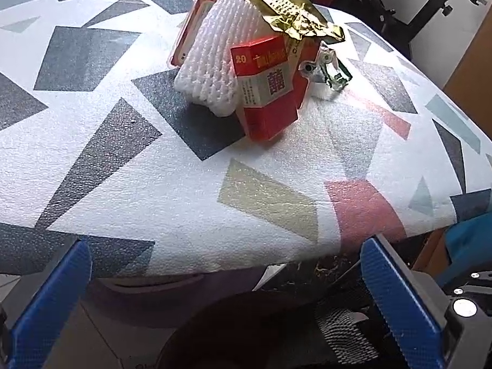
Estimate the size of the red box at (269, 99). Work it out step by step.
True span ~ 9.0 cm
Endpoints: (259, 38), (276, 134)
Span in pixels = sqrt((276 - 259)**2 + (134 - 38)**2) = 97 px
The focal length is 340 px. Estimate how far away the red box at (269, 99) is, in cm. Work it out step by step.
Distance from the camera = focal length * true span / span in pixels = 340 * 9.0 / 97 = 31.5 cm
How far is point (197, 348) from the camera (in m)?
0.384
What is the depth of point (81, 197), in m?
0.227
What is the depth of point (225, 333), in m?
0.395
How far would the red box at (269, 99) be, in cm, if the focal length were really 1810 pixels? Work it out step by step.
Distance from the camera = focal length * true span / span in pixels = 1810 * 9.0 / 97 = 167.9 cm
